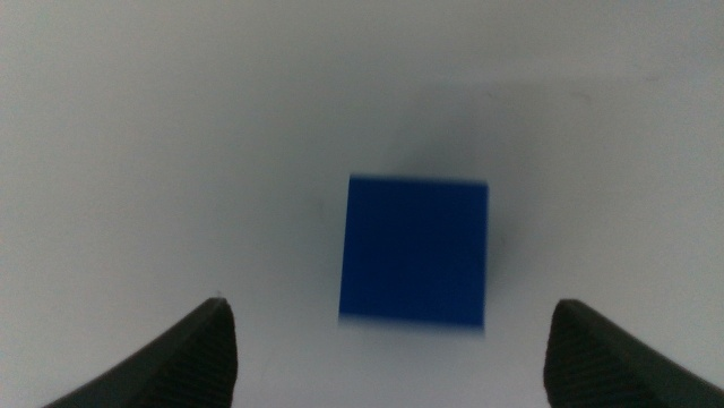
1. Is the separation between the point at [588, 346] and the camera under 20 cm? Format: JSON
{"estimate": true}
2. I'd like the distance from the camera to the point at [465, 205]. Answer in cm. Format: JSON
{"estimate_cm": 18.4}
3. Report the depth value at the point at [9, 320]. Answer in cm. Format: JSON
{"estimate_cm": 24.7}
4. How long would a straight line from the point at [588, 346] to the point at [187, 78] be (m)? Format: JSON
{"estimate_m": 0.222}
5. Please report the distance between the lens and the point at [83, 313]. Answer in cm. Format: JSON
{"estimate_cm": 24.5}
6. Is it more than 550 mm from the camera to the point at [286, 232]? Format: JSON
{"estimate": false}
